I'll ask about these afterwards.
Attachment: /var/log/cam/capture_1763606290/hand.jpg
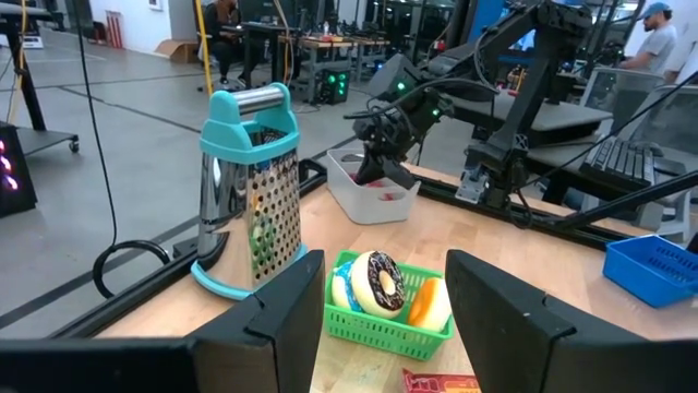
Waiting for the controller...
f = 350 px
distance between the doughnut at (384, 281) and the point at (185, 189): 2.249 m
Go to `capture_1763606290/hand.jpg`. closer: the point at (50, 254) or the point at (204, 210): the point at (204, 210)
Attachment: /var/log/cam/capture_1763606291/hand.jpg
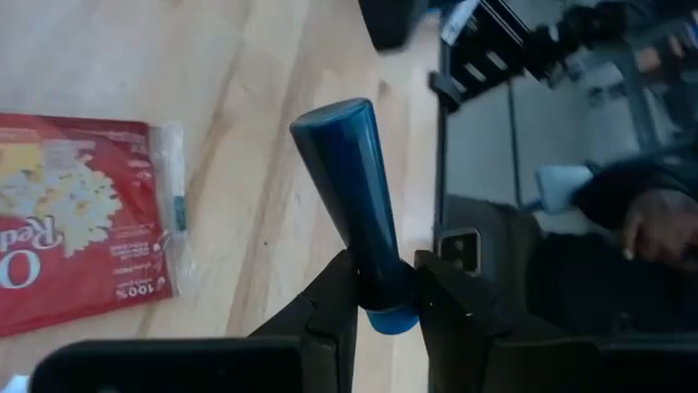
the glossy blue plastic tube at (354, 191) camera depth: 0.086 m
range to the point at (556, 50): 0.611 m
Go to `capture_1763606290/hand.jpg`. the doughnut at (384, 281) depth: 0.423 m
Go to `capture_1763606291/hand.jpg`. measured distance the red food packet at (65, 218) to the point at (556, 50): 0.717 m
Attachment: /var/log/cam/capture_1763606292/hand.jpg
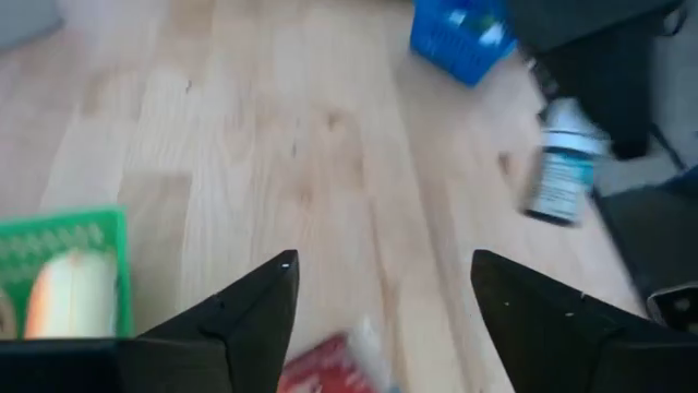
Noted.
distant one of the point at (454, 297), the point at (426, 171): the point at (426, 171)
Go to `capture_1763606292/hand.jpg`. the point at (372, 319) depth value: 0.246 m
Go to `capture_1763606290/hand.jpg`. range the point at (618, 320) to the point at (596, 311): 0.030 m
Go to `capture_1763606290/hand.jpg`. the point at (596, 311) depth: 0.525 m
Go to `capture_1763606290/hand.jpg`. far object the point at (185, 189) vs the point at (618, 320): the point at (185, 189)
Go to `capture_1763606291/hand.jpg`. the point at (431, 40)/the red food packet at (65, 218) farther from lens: the point at (431, 40)
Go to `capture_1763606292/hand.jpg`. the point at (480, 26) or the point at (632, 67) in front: the point at (632, 67)
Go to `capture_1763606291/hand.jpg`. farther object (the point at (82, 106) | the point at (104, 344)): the point at (82, 106)
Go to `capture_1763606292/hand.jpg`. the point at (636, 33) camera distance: 0.103 m
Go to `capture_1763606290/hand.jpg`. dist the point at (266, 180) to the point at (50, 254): 1.842 m
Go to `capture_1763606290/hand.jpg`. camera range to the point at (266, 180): 0.408 m
